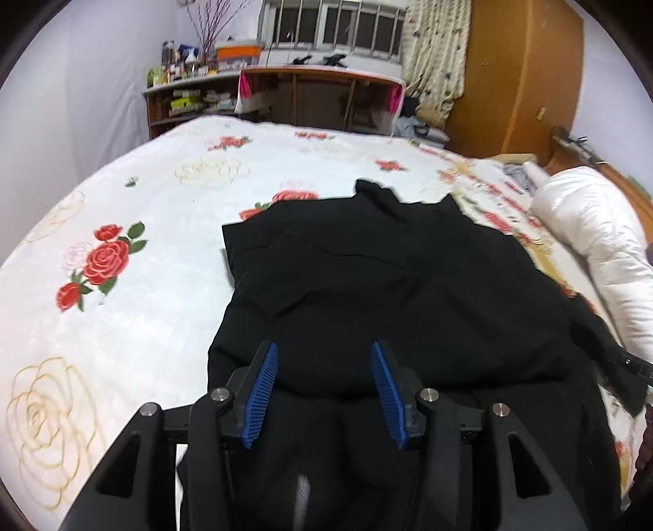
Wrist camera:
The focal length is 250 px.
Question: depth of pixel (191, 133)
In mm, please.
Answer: 672 millimeters.

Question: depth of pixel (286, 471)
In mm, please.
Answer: 123 millimeters.

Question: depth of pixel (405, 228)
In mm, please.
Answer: 335 millimeters.

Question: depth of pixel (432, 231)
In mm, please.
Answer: 344 millimeters.

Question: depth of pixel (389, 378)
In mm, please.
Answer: 85 millimeters.

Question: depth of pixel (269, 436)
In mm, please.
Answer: 136 millimeters.

